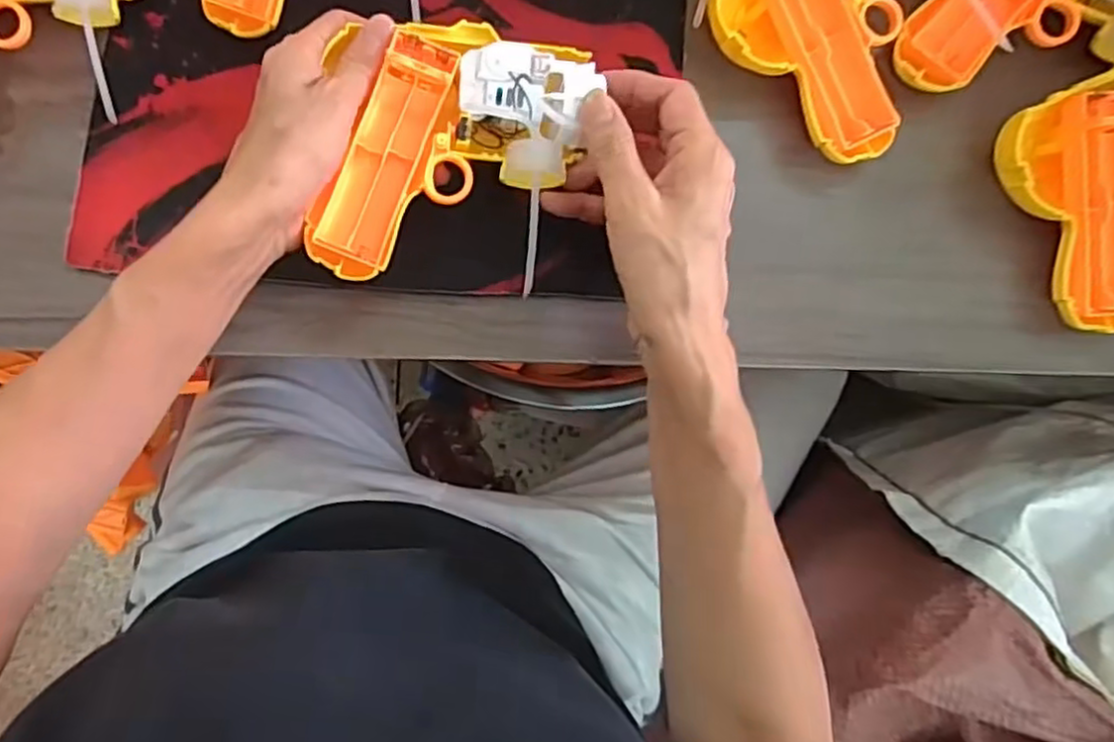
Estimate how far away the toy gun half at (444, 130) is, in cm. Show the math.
Opposite edges: (485, 24), (363, 283)
True size ~ 13.8 cm
Size in pixels = sqrt((485 - 363)**2 + (283 - 24)**2) = 286 px
Focal length ~ 710 px
Depth = focal length * true size / size in pixels = 710 * 13.8 / 286 = 34.3 cm
